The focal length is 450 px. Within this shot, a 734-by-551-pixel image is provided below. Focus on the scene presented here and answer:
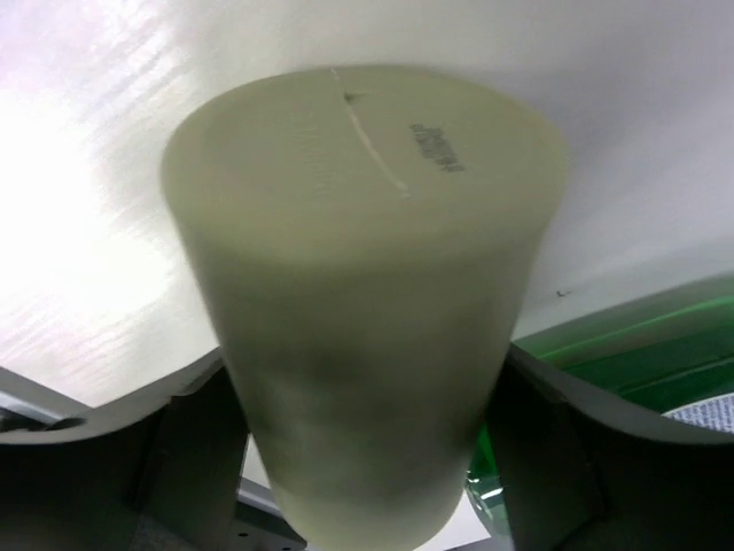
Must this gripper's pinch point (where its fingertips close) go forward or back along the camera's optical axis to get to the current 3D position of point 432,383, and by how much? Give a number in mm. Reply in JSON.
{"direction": "back", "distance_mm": 59}

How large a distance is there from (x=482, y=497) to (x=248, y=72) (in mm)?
158

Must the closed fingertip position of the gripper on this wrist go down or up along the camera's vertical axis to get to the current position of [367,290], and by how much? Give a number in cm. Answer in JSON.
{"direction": "up", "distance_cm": 1.8}

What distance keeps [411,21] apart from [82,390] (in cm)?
18.2

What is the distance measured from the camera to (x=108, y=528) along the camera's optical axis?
0.07 meters

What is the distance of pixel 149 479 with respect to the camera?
76 mm

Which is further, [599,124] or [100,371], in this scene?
[100,371]

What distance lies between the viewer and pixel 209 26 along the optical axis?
0.314 feet

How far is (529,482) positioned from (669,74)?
10.4cm

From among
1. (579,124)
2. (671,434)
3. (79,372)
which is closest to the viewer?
(671,434)

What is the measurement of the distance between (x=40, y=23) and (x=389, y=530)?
14.8cm

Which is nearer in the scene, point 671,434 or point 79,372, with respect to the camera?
point 671,434

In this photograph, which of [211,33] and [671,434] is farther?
[211,33]

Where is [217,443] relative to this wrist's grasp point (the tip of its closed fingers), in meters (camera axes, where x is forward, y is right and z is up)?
(-0.041, -0.036, -0.020)

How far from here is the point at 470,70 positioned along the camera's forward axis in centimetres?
10.6

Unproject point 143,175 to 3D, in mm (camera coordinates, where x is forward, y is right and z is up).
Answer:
(118, -60, 28)

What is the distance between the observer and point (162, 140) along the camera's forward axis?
0.11 meters

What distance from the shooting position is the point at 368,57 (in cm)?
10.3

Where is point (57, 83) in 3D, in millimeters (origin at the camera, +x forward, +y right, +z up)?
(101, -71, 45)

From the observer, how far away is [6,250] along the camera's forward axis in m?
0.13

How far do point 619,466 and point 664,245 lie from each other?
11.6 centimetres

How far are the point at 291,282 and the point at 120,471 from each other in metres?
0.04

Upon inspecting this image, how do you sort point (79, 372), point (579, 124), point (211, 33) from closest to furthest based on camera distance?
point (211, 33), point (579, 124), point (79, 372)

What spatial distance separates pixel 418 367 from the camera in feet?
0.28

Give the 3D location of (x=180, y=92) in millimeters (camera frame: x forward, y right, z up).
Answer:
(104, -45, 44)

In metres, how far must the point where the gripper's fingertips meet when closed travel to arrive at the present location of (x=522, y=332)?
0.07

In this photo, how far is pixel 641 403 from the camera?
0.494ft
